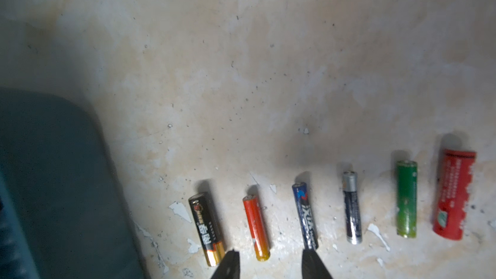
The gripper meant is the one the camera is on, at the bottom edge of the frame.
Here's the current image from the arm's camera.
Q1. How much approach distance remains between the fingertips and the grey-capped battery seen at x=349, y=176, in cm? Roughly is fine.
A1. 4

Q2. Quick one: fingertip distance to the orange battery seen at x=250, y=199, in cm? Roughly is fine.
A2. 5

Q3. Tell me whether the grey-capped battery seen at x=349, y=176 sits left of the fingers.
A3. no

